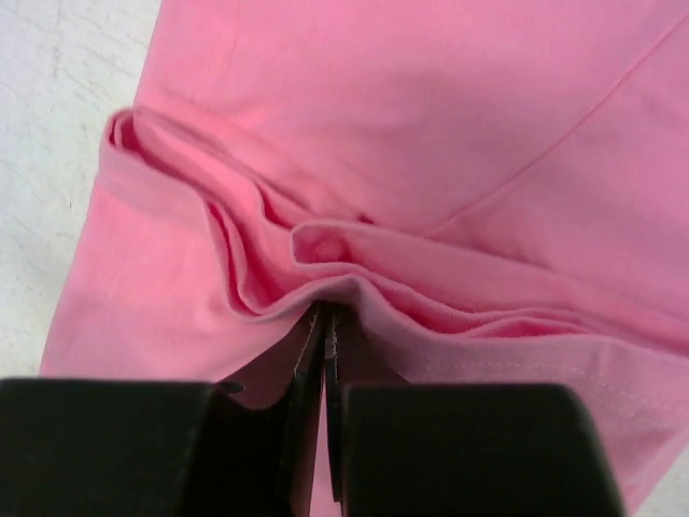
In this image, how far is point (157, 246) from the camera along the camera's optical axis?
0.581ft

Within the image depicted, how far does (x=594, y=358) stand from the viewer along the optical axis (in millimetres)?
117

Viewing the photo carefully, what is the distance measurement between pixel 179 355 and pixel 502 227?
0.454 feet

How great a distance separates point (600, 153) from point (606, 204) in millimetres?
14

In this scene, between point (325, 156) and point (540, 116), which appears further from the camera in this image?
point (325, 156)

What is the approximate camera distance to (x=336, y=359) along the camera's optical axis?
9.4 centimetres

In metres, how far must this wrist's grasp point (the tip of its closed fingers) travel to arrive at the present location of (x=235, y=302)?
0.035

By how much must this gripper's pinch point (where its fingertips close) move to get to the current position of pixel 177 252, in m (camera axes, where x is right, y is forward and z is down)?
(-0.063, 0.025, -0.022)

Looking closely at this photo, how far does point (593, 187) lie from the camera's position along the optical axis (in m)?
0.120

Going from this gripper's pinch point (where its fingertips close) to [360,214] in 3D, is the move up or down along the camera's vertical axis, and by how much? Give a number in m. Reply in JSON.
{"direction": "up", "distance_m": 0.034}

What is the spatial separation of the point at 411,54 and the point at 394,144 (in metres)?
0.028

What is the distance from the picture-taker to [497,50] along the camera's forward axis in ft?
0.403

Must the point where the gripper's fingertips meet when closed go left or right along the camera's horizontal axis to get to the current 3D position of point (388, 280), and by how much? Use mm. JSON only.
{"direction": "right", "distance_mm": 20}

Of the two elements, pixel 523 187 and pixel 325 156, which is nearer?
pixel 523 187

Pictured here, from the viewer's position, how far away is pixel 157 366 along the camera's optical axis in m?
0.185

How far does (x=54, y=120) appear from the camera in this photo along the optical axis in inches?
7.63

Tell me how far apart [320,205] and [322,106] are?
34 mm

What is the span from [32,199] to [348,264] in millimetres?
173

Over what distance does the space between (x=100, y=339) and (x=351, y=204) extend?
0.139 m

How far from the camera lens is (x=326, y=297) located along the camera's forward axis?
0.462ft

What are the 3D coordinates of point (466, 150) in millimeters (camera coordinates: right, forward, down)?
(38, 130, -35)

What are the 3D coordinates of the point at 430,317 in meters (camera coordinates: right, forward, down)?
(0.027, 0.133, 0.016)

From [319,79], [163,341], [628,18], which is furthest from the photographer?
[163,341]

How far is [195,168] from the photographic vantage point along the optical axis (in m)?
0.162

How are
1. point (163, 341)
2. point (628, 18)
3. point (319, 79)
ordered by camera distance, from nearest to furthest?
point (628, 18)
point (319, 79)
point (163, 341)

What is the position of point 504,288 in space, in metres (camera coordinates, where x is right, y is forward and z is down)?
(0.049, 0.128, 0.007)

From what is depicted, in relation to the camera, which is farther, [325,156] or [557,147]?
[325,156]
